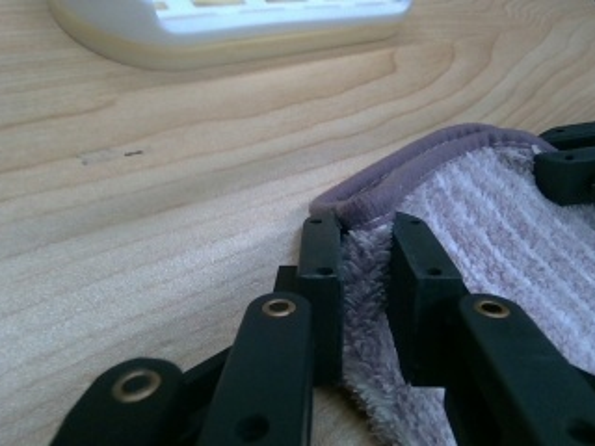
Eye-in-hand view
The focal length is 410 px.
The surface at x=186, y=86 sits 143 millimetres from the camera.
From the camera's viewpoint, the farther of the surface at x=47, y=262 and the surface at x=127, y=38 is the surface at x=127, y=38.
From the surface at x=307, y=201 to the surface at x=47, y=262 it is 73 millimetres.
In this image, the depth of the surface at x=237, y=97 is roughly 148 millimetres.
